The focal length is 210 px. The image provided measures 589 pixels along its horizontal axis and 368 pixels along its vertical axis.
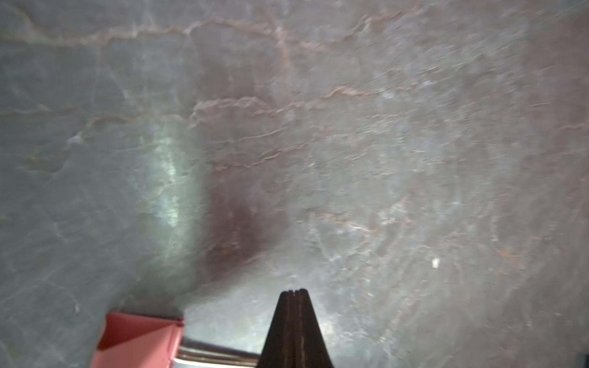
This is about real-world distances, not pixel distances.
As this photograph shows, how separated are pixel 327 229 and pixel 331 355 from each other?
2.95 inches

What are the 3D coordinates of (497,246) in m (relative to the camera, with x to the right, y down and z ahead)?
(0.192, 0.055, 0.200)

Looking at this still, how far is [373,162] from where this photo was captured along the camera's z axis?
0.149 m

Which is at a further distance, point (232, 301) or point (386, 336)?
point (386, 336)

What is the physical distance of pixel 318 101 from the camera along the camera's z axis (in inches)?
5.26

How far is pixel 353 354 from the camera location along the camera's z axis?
5.58 inches

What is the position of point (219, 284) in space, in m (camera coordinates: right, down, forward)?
(-0.039, 0.049, 0.112)

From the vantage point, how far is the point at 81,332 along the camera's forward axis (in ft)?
0.301

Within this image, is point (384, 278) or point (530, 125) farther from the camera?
point (530, 125)

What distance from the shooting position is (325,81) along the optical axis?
0.445ft

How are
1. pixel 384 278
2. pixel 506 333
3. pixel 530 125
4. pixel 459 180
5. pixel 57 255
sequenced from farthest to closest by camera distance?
pixel 530 125
pixel 506 333
pixel 459 180
pixel 384 278
pixel 57 255

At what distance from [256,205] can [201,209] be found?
1.10 inches

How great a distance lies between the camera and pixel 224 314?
0.113 m

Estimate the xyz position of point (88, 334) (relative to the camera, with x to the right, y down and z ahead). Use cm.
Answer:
(-9.0, 6.1, 9.3)

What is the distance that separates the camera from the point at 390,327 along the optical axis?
15.3 cm

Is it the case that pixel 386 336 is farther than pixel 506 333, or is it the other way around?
pixel 506 333

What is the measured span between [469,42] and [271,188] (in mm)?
221

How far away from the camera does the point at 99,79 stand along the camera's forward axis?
0.094 metres

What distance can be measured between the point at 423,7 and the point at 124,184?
0.237m

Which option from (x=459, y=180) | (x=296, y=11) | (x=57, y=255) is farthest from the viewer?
(x=459, y=180)

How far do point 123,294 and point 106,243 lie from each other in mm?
23

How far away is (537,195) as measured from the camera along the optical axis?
22.7cm

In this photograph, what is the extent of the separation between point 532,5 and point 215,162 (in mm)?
369
